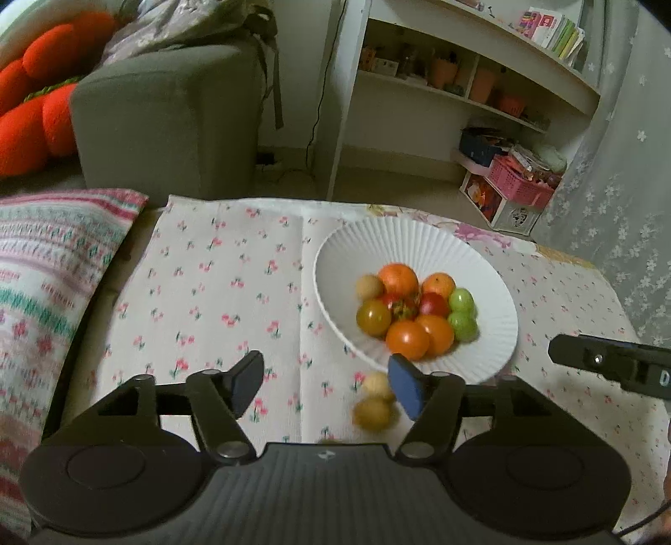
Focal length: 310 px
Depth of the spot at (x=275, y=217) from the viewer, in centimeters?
37.7 cm

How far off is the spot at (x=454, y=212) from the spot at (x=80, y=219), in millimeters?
1227 mm

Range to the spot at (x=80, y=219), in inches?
9.9 in

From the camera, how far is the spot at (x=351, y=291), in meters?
0.287 m

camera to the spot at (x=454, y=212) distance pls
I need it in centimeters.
116.9 cm

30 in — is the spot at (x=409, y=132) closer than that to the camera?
no

